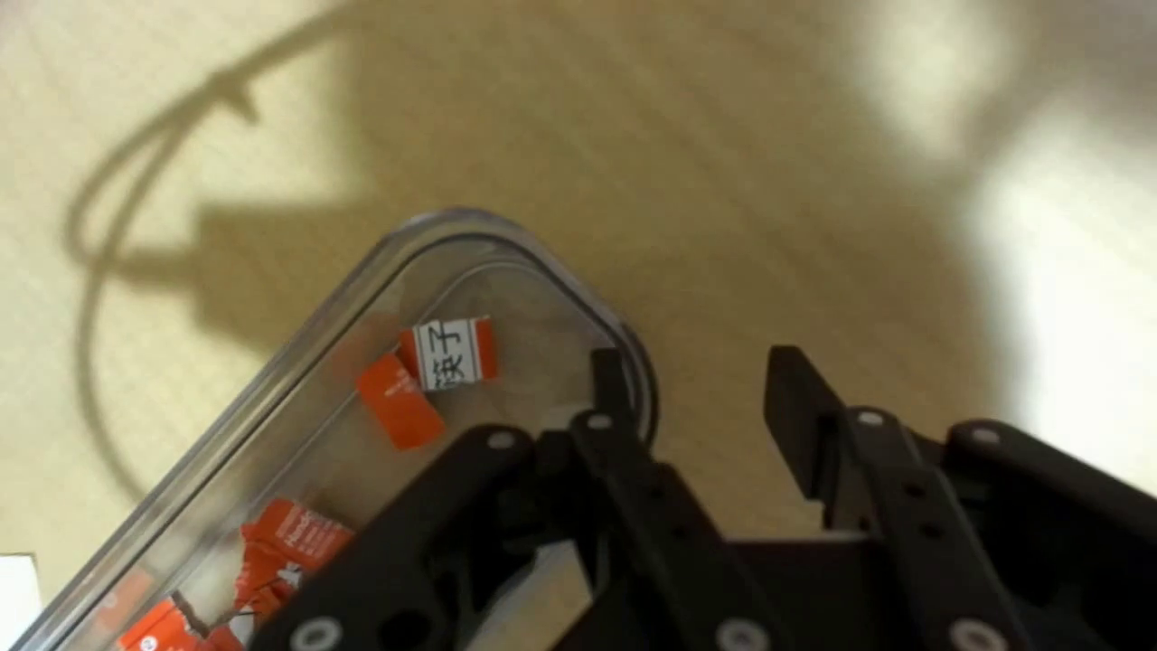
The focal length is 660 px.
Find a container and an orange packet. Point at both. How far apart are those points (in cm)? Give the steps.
Container: pixel (295, 444), depth ~ 21.0 cm
Orange packet: pixel (411, 421), depth ~ 19.8 cm
Difference across the image ~ 4.1 cm
Depth difference = 21.0 - 19.8 = 1.2 cm
Straight-line distance = sqrt(difference across the image**2 + depth difference**2) = sqrt(4.1**2 + 1.2**2) = 4.3 cm
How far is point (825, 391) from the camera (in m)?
0.141
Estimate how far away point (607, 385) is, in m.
0.146
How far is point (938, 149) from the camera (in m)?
0.193
